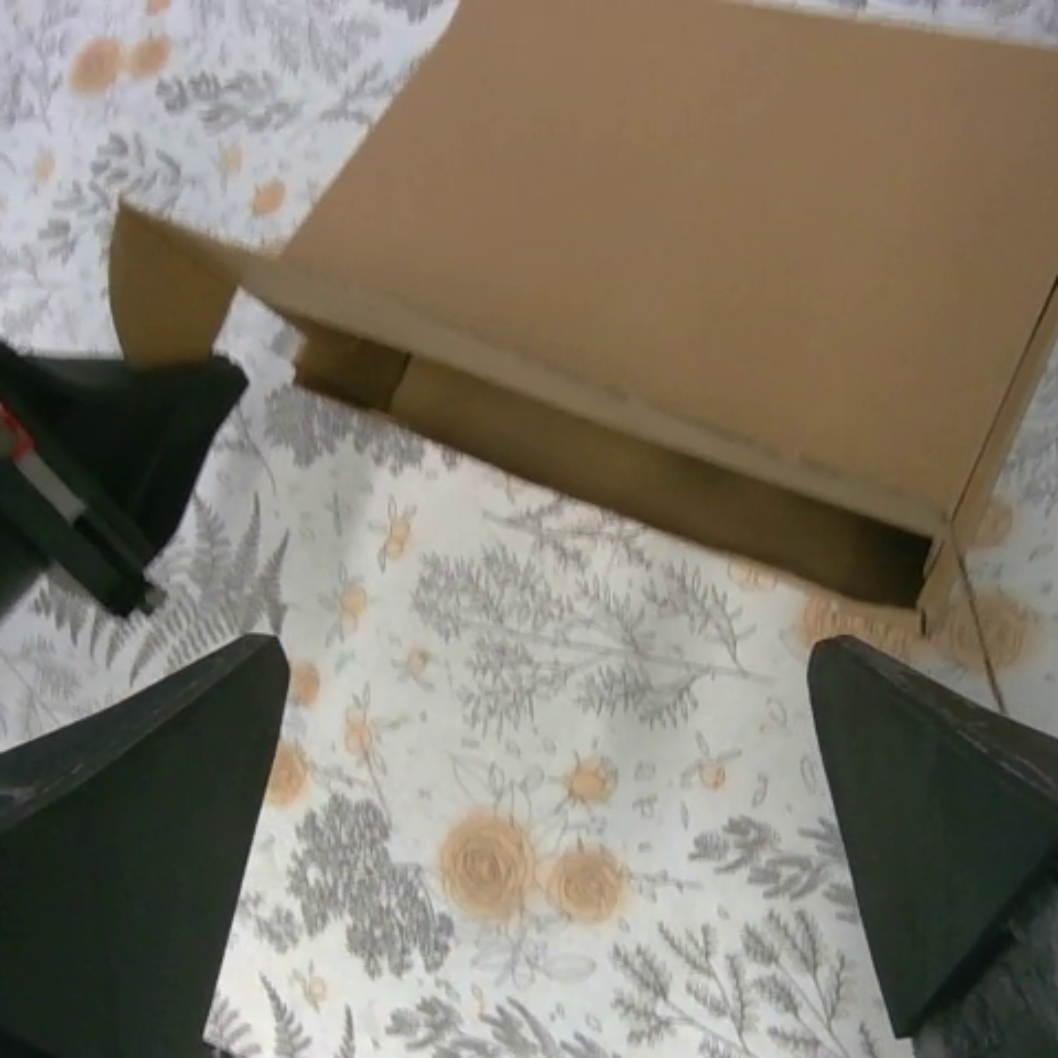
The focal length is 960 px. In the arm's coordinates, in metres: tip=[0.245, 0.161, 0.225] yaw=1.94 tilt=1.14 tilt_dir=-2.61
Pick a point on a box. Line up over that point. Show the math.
Box: at (682, 263)
Where the gripper would land: (759, 718)
Gap right in the picture ≈ -0.002 m
Gap up in the picture ≈ 0.138 m
Picture right, in the arm's axes = (cos(yaw), sin(yaw)) = (cos(1.94), sin(1.94)) = (-0.361, 0.933)
Picture up, in the arm's axes = (-sin(yaw), cos(yaw)) = (-0.933, -0.361)
Move = gap right × picture right + gap up × picture up = -0.002 × (-0.361, 0.933) + 0.138 × (-0.933, -0.361) = (-0.128, -0.052) m
New position = tip + move = (0.245, 0.161) + (-0.128, -0.052) = (0.117, 0.109) m
Length of the move = √((-0.128)² + (-0.052)²) = 0.138 m
Lined up to begin with (within 0.02 m)? 0.138 ≥ 0.02, so no
